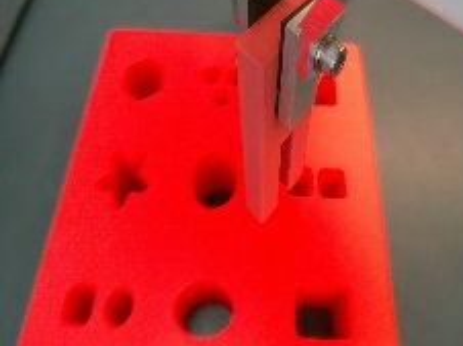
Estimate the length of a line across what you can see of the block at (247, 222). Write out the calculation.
Actual size ≈ 22.9 cm
Edge pixels: (54, 222), (382, 222)
Apparent size = 382 - 54 = 328 px
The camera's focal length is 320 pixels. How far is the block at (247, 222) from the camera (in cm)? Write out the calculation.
Depth = focal length × actual size / apparent size = 320 × 22.9 / 328 = 22.3 cm
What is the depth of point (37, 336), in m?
0.191
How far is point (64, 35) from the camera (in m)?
0.356
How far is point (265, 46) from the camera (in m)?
0.124
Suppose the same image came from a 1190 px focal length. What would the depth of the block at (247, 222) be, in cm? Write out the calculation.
Depth = focal length × actual size / apparent size = 1190 × 22.9 / 328 = 83.1 cm
